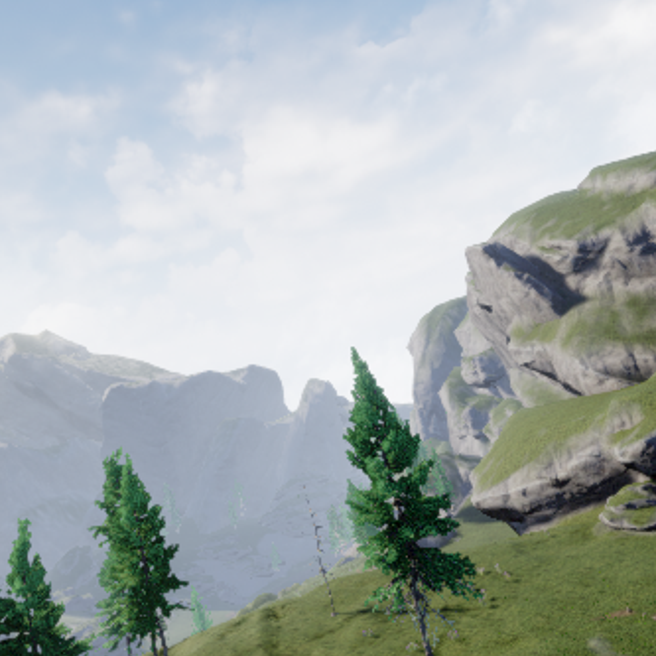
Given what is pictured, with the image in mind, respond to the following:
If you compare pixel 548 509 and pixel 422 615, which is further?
pixel 548 509

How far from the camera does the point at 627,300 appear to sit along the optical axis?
74.3m

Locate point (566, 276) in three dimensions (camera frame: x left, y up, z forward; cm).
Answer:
(-2715, 702, 8040)

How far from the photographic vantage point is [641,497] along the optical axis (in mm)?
52089

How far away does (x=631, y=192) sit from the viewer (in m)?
79.1

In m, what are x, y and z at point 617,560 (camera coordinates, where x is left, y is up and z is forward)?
(-17.16, -13.62, 45.94)

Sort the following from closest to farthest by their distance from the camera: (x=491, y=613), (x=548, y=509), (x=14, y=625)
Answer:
(x=14, y=625) < (x=491, y=613) < (x=548, y=509)

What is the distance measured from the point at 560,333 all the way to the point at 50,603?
60.0 m

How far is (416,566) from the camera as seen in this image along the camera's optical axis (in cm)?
3188

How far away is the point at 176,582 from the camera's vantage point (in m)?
40.8

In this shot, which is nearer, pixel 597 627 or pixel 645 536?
pixel 597 627

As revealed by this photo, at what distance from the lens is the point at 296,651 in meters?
43.6

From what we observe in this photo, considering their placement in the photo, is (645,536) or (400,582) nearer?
(400,582)

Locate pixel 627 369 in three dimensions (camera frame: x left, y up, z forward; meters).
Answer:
(-28.52, -3.04, 69.91)

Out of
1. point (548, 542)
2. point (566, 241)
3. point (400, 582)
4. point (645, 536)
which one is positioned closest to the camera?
point (400, 582)

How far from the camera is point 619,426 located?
5766cm

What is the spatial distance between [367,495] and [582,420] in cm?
3572

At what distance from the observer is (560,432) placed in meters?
61.6

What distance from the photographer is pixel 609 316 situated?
74105 mm

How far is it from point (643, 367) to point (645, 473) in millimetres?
18501

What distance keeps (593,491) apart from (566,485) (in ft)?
6.62

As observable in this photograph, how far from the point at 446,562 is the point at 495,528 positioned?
57.9m

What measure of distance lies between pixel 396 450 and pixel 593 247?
2168 inches
